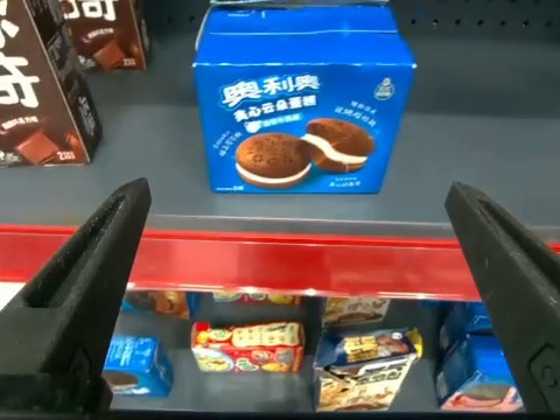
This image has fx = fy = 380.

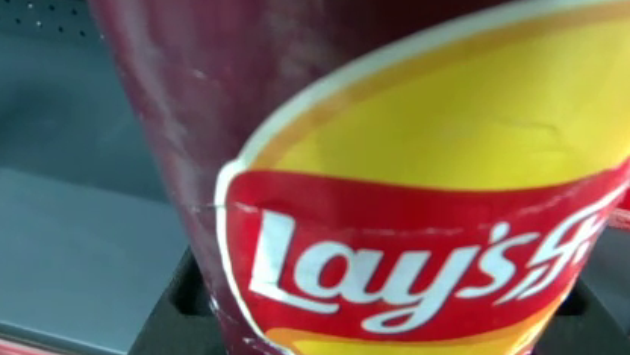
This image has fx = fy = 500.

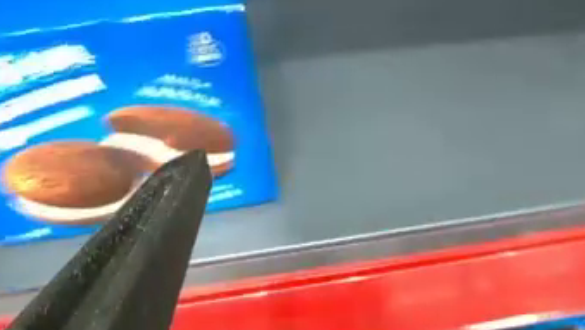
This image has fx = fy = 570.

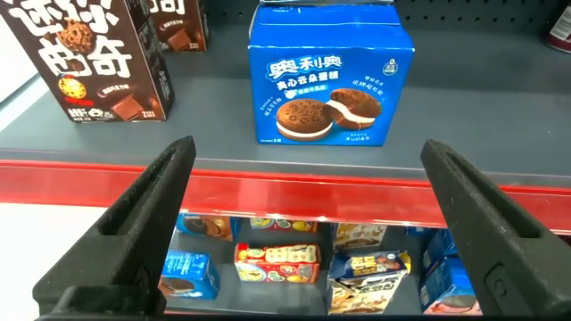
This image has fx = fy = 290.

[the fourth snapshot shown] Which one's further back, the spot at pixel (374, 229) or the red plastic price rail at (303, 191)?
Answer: The spot at pixel (374, 229).
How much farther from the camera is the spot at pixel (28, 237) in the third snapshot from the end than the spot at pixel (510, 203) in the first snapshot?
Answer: 12.9 cm.
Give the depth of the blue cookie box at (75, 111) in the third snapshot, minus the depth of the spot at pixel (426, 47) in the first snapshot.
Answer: -20.0 cm.
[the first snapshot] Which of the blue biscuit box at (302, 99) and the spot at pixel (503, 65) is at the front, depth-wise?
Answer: The blue biscuit box at (302, 99).
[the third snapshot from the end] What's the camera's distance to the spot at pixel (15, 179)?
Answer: 41.5 cm.
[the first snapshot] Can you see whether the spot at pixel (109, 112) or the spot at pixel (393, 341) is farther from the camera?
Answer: The spot at pixel (393, 341).
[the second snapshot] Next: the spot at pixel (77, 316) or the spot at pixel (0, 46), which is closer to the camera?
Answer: The spot at pixel (77, 316).
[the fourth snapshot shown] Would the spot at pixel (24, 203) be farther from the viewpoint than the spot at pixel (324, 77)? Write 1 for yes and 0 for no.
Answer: 1
